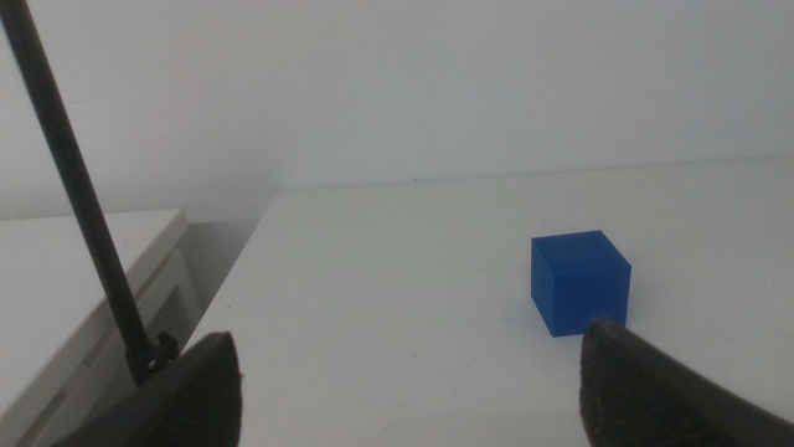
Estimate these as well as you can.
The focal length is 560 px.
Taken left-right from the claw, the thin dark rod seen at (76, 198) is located 24.6 centimeters to the left.
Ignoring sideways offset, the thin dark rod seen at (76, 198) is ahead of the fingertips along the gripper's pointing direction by 30.7 centimeters.
